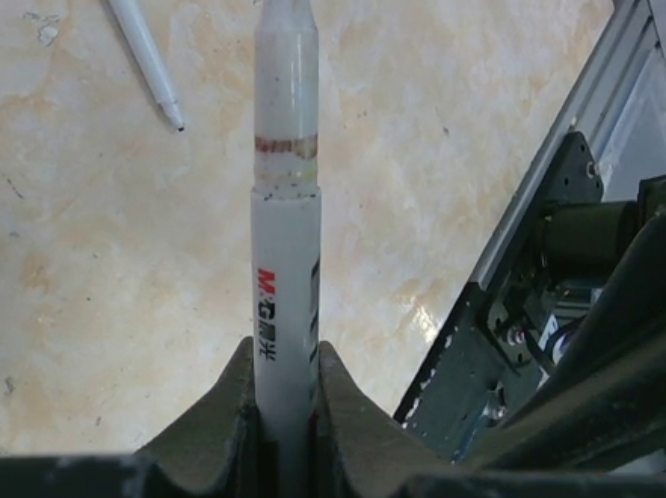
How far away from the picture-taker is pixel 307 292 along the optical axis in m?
0.084

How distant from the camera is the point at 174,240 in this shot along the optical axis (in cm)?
24.5

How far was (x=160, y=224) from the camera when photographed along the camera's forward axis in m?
0.241

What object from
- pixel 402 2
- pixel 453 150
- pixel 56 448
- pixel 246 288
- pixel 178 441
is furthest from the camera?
pixel 453 150

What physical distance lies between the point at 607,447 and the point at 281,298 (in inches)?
1.76

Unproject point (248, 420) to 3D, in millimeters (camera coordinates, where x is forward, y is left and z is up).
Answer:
(93, 14, -28)

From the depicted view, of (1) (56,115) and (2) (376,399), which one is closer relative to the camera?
(1) (56,115)

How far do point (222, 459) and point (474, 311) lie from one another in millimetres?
343

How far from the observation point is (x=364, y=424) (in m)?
0.091

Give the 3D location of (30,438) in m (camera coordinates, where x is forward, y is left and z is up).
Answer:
(0.203, 0.110, -0.069)

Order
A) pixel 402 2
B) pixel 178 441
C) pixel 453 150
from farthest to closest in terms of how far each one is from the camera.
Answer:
pixel 453 150
pixel 402 2
pixel 178 441

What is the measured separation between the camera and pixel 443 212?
38.1 cm

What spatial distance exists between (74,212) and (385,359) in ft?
0.642

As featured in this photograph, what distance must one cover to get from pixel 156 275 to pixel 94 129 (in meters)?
0.062

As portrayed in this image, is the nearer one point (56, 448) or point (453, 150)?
point (56, 448)

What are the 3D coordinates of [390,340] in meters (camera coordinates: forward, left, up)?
(0.345, -0.033, -0.053)

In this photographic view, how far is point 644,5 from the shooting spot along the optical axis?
0.612 m

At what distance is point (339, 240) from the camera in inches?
12.40

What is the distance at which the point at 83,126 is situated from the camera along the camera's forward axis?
0.714 feet

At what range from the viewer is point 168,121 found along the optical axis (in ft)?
0.798

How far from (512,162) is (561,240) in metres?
0.066

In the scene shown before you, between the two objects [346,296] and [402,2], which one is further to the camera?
[402,2]

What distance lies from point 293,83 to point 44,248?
6.62 inches
